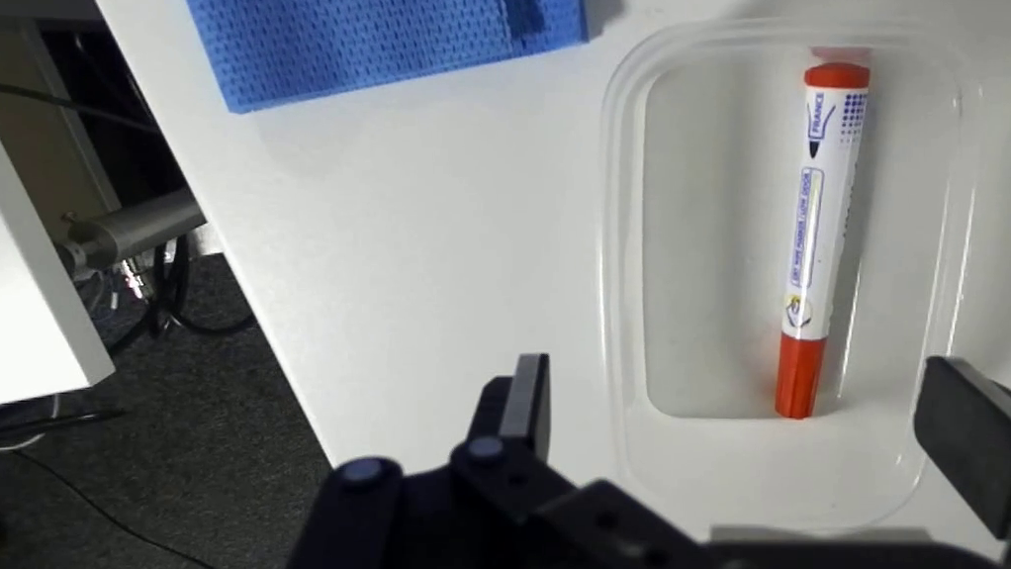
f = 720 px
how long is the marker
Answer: Around 13.8 centimeters.
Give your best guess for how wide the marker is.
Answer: Around 1.9 centimeters.
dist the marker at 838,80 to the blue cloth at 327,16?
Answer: Around 17.4 centimeters.
